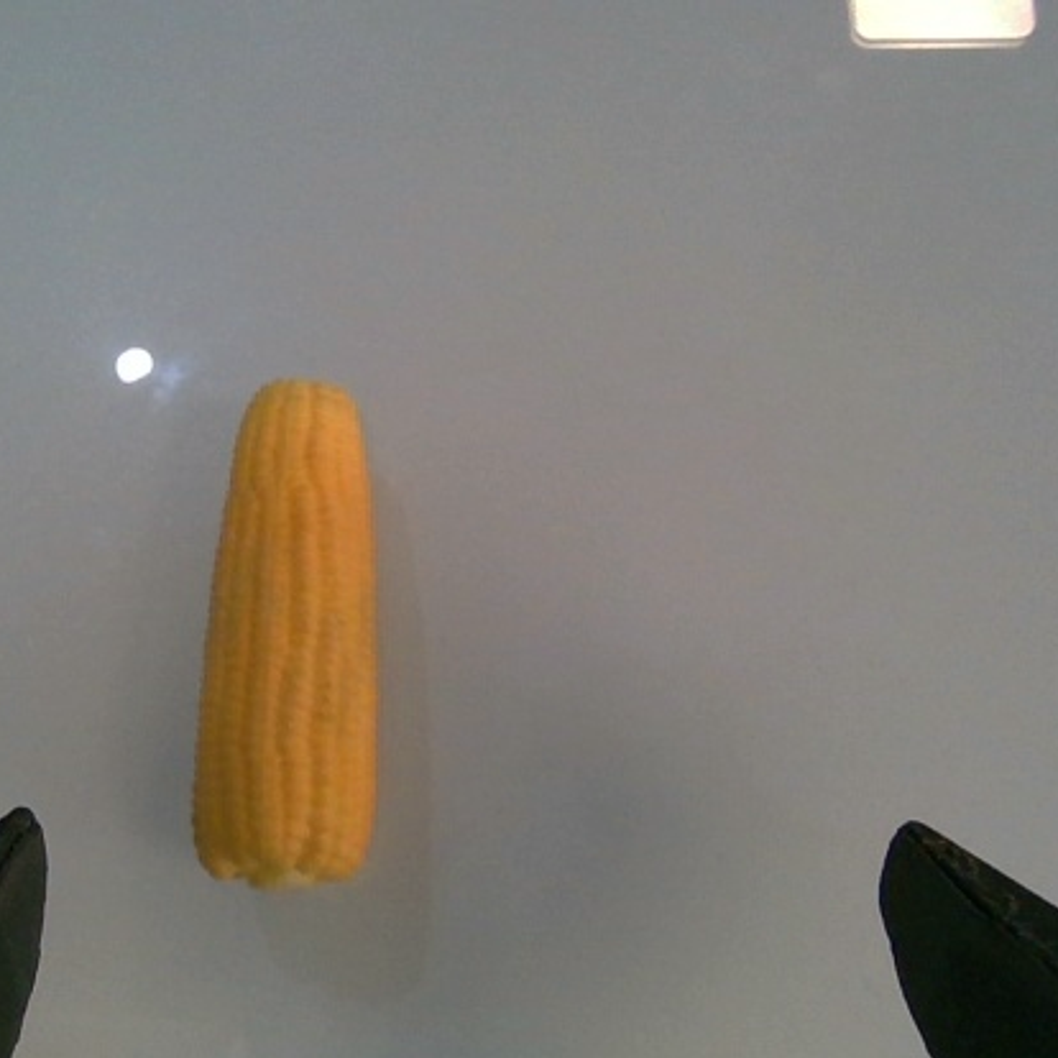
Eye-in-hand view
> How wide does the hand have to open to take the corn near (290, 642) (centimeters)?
4.7cm
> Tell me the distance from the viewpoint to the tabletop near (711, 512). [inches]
13.3in
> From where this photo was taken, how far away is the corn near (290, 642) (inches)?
10.6in
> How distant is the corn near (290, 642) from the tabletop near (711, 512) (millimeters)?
157mm
